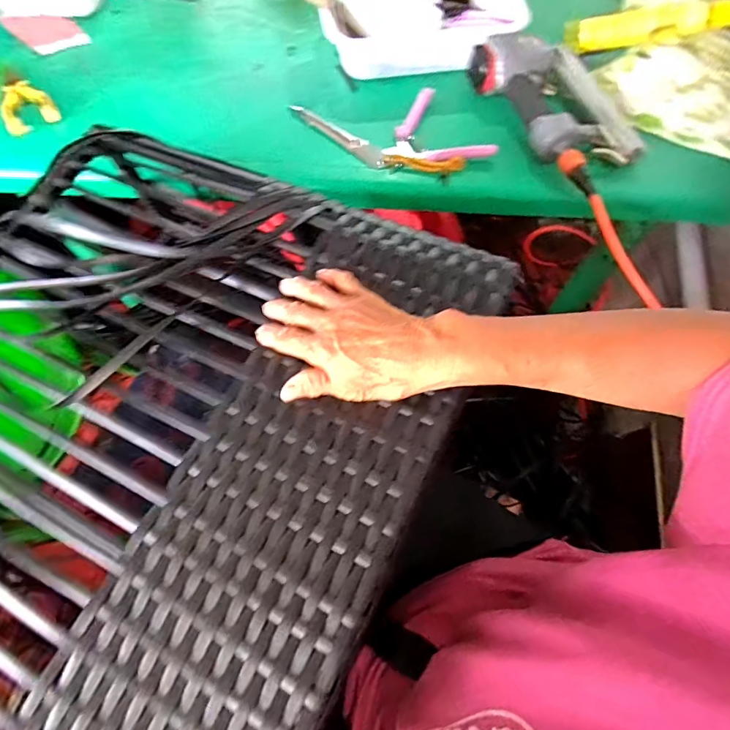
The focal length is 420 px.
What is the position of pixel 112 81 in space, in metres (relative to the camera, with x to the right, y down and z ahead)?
(-0.387, -0.434, 0.649)

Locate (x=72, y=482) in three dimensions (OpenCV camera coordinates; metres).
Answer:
(-0.228, 0.091, 0.329)

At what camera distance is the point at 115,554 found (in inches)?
12.02

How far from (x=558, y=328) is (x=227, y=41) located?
702 millimetres

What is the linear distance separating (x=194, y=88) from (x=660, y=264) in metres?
0.80

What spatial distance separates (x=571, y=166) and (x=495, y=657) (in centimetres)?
53.6

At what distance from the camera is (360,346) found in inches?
11.86

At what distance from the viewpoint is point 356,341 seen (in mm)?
302

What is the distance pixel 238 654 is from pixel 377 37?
0.76 metres

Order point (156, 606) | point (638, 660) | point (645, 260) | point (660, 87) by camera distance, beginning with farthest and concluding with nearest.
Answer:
point (645, 260) > point (660, 87) > point (156, 606) > point (638, 660)

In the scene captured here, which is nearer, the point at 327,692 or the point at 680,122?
the point at 327,692

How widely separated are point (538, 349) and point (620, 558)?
0.14 m

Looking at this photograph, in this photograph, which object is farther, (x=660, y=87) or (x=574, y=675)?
(x=660, y=87)

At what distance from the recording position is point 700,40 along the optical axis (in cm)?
62.3

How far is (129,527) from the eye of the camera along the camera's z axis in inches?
12.17

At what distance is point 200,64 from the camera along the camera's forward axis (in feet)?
2.16

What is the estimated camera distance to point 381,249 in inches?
14.80

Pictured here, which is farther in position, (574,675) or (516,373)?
(516,373)

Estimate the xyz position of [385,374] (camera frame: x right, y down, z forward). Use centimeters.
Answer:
(1.4, 0.6, 29.5)

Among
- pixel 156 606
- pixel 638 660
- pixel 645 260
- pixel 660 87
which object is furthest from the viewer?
pixel 645 260

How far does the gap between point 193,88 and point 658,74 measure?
2.161ft

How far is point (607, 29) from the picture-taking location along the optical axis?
0.61 meters

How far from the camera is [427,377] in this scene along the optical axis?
29.1cm
